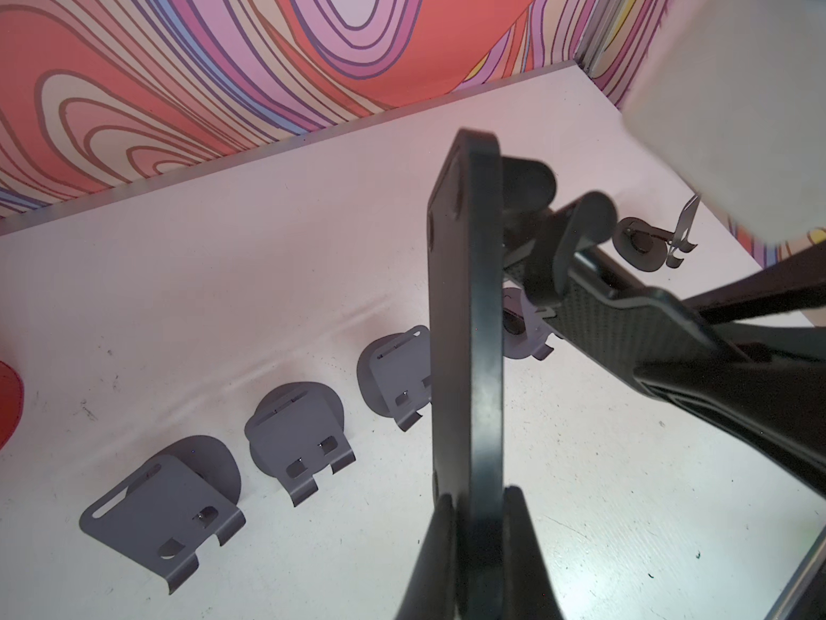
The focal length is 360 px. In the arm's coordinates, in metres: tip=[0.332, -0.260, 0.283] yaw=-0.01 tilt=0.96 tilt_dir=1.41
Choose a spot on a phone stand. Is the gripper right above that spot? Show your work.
Phone stand: at (466, 332)
Spot straight below the gripper: (462, 517)
Offset right in the image ~ -0.006 m
Offset up in the image ~ 0.033 m
Image right, in the arm's axes = (cos(yaw), sin(yaw)) = (cos(-0.01), sin(-0.01)) = (1.000, -0.010)
Image up, in the arm's axes = (-sin(yaw), cos(yaw)) = (0.010, 1.000)
Move = offset right * image right + offset up * image up = -0.006 * (1.000, -0.010) + 0.033 * (0.010, 1.000) = (-0.006, 0.033) m
New position = tip + move = (0.332, -0.260) + (-0.006, 0.033) = (0.326, -0.227) m
Distance to move = sqrt((-0.006)**2 + 0.033**2) = 0.034 m
Lined up (within 0.02 m)? 0.034 >= 0.02, so no
